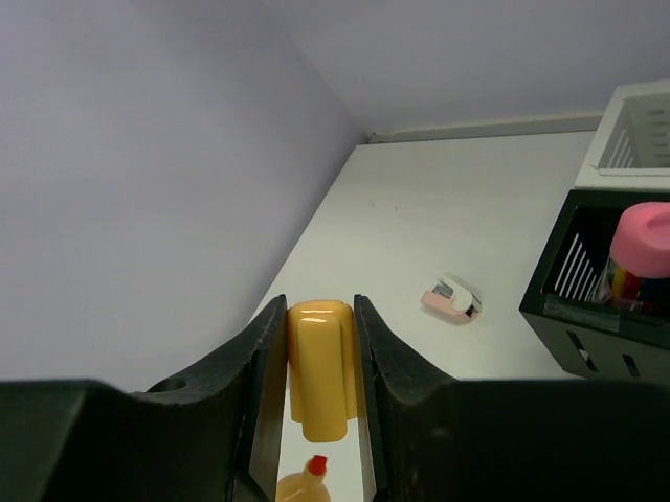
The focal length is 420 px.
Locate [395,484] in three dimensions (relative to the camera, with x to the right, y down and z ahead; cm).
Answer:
(0.9, 3.4, 6.1)

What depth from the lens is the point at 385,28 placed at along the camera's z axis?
57.5 cm

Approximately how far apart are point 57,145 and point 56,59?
0.104m

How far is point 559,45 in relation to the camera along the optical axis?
468 millimetres

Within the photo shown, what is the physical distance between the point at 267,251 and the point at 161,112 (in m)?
0.279

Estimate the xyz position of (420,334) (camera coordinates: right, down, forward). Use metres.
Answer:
(0.097, 0.094, 0.484)

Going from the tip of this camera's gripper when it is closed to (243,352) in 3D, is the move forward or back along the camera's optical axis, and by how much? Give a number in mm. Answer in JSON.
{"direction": "back", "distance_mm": 55}

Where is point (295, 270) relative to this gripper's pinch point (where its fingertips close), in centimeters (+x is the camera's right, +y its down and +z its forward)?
(-6.4, 0.8, 55.1)

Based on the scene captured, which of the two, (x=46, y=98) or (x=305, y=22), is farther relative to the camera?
(x=305, y=22)

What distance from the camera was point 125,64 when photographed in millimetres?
549

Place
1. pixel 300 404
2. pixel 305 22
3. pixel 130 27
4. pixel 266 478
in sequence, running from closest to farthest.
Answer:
pixel 266 478 < pixel 300 404 < pixel 130 27 < pixel 305 22

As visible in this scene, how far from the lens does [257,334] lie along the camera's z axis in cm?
10.7

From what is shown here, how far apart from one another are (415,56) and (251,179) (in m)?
0.318

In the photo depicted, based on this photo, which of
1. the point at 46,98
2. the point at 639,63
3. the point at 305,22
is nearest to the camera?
the point at 639,63

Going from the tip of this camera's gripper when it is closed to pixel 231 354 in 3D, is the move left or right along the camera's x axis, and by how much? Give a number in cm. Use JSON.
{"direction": "left", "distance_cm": 1.9}

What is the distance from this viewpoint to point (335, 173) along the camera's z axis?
2.647ft

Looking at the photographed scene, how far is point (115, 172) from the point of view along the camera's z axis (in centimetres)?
56.2

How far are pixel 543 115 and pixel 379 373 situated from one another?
0.593 meters

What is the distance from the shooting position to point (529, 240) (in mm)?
463

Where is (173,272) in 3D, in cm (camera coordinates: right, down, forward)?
(-25.2, 2.8, 63.4)

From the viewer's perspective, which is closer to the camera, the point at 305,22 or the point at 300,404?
the point at 300,404

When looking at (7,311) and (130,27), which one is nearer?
(7,311)

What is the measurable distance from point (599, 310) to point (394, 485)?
25.1cm

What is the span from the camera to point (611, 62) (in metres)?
0.454

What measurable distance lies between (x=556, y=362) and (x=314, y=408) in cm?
32.7

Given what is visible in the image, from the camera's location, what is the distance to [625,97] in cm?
33.1

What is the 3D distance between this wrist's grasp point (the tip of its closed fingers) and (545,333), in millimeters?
226
